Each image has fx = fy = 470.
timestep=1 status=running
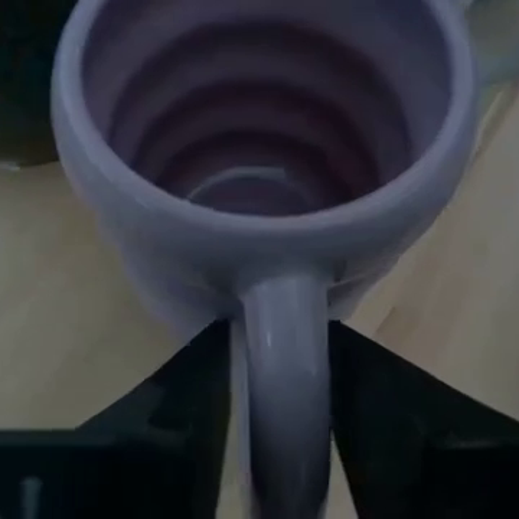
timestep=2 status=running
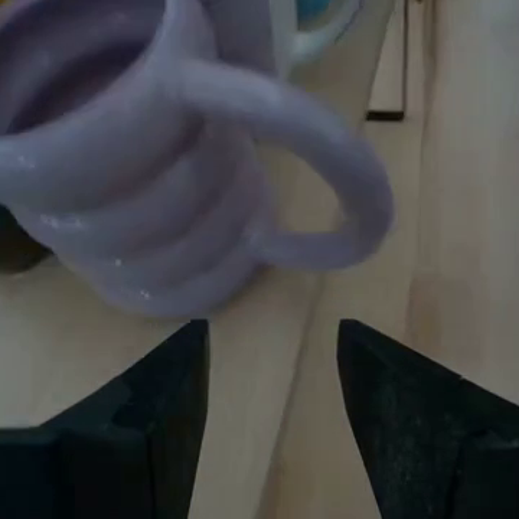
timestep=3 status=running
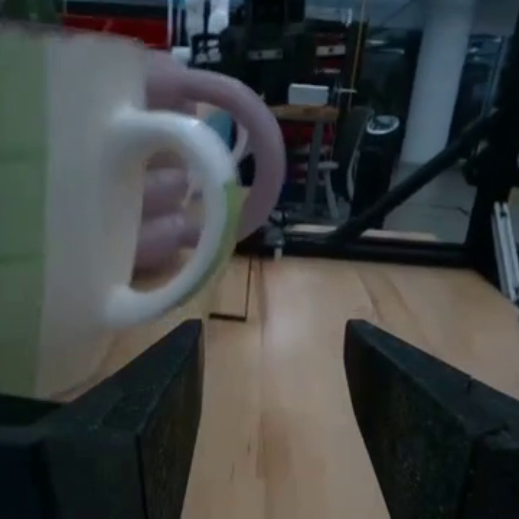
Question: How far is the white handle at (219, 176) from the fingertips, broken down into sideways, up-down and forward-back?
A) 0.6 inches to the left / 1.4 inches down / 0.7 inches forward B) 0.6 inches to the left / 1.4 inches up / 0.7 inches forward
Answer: B

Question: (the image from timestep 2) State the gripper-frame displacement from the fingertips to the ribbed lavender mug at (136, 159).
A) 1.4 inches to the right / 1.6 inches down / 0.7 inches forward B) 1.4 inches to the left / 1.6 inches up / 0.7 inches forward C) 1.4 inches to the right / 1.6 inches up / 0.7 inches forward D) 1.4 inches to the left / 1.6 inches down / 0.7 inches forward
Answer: B

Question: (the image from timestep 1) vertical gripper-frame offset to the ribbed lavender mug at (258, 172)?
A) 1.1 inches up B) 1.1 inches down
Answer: A

